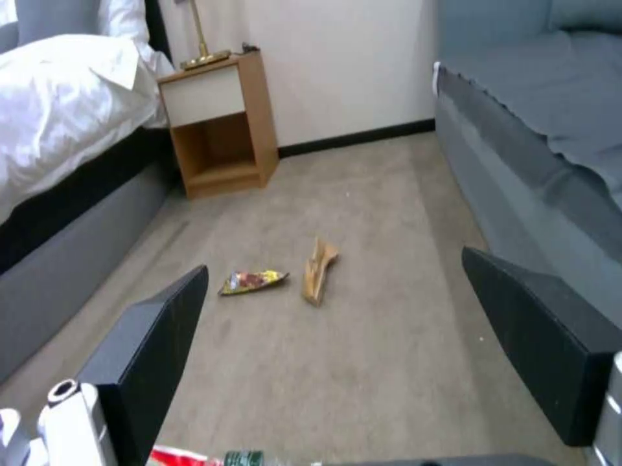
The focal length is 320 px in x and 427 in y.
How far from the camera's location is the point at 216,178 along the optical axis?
1.532 m

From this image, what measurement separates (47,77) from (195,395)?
2.935 ft

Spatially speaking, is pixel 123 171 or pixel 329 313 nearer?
pixel 329 313

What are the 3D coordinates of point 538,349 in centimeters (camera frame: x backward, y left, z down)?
(-8.9, -6.4, 2.5)

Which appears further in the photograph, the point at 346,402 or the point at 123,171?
the point at 123,171

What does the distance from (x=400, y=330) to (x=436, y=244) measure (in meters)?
0.285

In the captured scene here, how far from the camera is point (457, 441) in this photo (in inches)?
19.41

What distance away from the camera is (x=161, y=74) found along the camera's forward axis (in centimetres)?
153.4

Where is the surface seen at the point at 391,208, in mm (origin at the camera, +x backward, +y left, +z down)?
(-1091, -278, -57)

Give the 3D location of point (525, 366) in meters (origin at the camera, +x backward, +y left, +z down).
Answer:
(-0.096, -0.065, 0.031)

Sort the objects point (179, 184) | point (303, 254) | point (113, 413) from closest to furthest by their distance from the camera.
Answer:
1. point (113, 413)
2. point (303, 254)
3. point (179, 184)

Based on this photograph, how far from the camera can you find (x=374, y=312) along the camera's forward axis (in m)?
0.742

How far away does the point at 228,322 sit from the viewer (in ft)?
2.693

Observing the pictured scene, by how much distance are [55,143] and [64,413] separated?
1141mm

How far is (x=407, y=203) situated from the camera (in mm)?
1098

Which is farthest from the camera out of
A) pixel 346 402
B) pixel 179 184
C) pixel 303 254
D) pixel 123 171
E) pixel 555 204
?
pixel 179 184

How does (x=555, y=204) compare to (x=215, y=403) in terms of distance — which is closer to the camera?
(x=555, y=204)

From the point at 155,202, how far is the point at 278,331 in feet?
3.316

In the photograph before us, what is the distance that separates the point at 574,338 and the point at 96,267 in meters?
1.289

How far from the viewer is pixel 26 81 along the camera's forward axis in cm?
91.6

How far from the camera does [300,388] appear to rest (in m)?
0.627

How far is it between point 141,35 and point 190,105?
1.265ft

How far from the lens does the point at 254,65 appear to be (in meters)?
1.475
